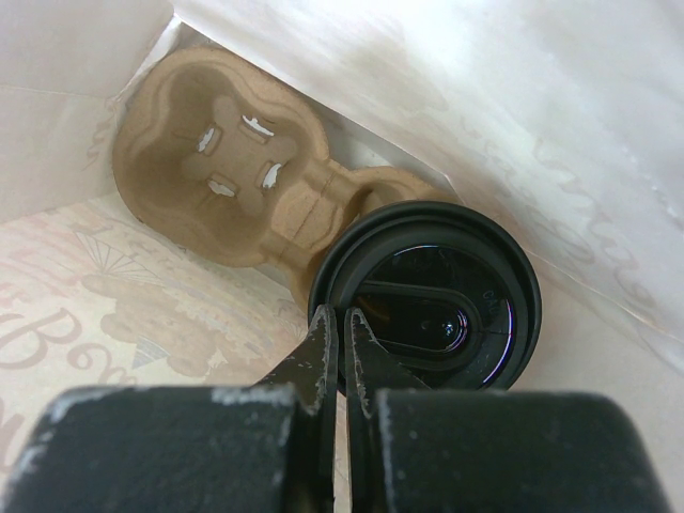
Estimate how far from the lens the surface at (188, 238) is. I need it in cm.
The camera sees the surface at (188, 238) at a depth of 23 cm.
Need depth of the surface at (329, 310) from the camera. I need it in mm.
The surface at (329, 310) lies at roughly 139 mm from the camera.
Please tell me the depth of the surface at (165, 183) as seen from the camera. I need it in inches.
The surface at (165, 183) lies at roughly 9 in from the camera.
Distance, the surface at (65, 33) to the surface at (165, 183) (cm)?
The vector from the surface at (65, 33) to the surface at (165, 183) has a length of 10 cm.
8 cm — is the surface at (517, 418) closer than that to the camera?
yep
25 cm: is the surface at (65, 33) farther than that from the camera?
nope
